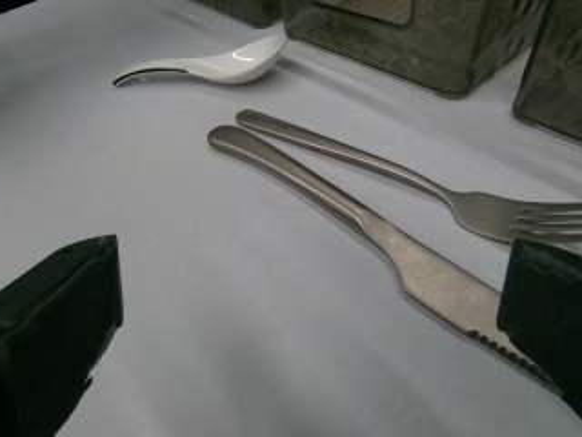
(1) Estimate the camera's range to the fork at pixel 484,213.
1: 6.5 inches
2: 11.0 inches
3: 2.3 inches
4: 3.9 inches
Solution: 1
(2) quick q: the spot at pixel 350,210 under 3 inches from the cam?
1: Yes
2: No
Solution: 2
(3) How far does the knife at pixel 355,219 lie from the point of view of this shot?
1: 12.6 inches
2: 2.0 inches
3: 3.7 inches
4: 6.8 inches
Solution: 4
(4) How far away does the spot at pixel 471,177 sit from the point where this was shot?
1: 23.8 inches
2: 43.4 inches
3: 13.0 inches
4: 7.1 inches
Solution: 4
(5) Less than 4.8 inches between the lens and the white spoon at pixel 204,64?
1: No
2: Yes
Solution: 1
